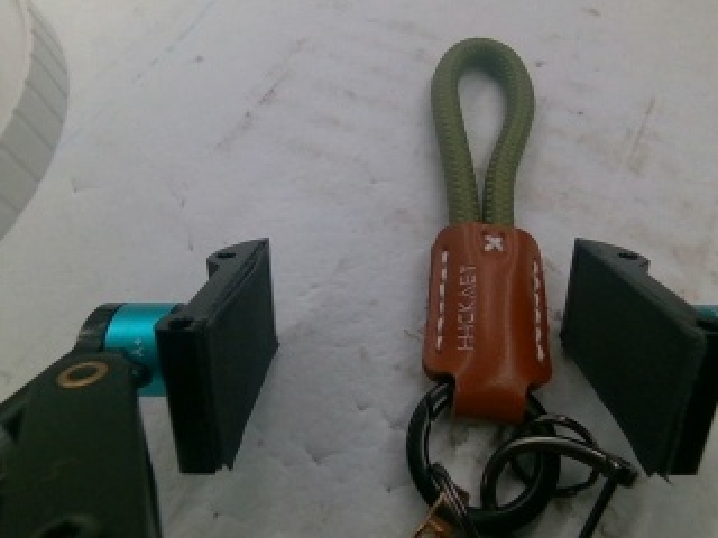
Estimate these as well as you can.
<question>Give the depth of the surface at <140, 25> relative to the camera. Give it in cm.</question>
<answer>15.7</answer>
<question>Please report the distance between the lens and the surface at <703, 200>. Give it in cm.</question>
<answer>11.7</answer>
<question>Say the depth of the brown leather key strap at <483, 321>. Give it in cm.</question>
<answer>9.2</answer>
<question>how far away is the surface at <391, 101> from the camera in this shot
Give it in cm.</question>
<answer>13.7</answer>
<question>Which object lies further away from the lens, the surface at <398, 321> or the surface at <638, 404>?</question>
<answer>surface at <398, 321></answer>
<question>Depth reading at the surface at <122, 263> in cm?</question>
<answer>11.6</answer>
